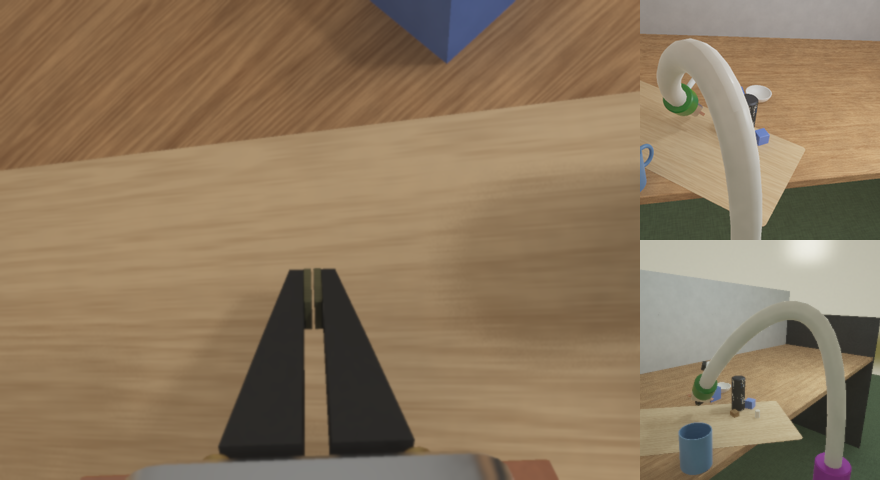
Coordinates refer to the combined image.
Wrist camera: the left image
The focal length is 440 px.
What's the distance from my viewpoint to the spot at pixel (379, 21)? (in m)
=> 0.198
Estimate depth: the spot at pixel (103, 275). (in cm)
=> 20.4
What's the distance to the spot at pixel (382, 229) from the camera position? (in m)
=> 0.178
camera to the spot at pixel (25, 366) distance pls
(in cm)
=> 20.4
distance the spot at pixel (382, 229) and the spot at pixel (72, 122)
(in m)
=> 0.170
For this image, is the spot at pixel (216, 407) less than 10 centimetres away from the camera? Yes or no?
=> no
